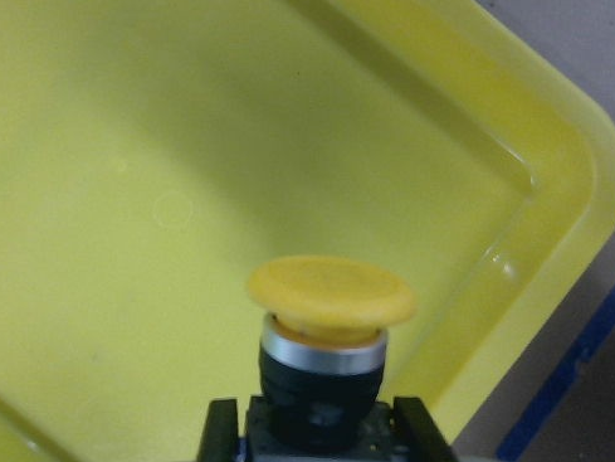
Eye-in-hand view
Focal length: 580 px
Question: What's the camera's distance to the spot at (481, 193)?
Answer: 25.0 centimeters

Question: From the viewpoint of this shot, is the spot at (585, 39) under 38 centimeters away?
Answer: Yep

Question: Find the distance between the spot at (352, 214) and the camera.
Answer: 24.4 centimeters

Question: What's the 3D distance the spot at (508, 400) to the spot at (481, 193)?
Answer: 8.8 centimeters

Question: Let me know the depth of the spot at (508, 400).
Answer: 25.3 centimeters

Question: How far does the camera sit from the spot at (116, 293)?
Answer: 23.3 centimeters

